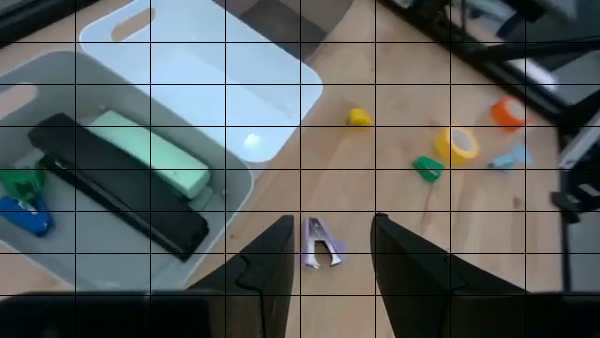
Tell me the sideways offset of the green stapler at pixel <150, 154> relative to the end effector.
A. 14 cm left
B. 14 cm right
A
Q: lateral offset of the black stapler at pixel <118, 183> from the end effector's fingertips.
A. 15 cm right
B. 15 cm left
B
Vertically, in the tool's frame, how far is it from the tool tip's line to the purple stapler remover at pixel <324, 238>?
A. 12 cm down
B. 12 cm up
A
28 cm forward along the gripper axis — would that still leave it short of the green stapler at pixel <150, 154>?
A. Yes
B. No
B
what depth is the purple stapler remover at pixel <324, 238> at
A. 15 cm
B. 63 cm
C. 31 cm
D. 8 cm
C
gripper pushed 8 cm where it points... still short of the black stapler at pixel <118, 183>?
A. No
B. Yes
B
